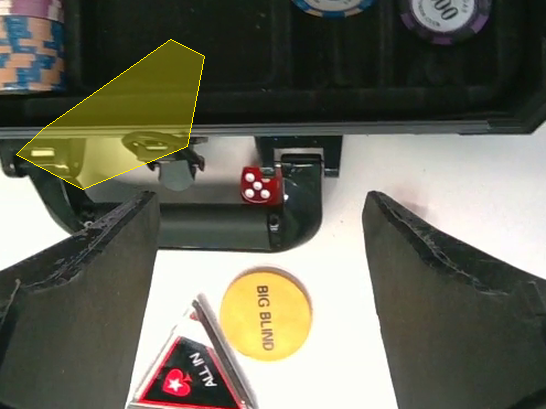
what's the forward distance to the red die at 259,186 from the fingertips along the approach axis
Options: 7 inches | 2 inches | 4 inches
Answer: 2 inches
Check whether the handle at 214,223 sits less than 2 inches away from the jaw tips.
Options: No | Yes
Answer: No
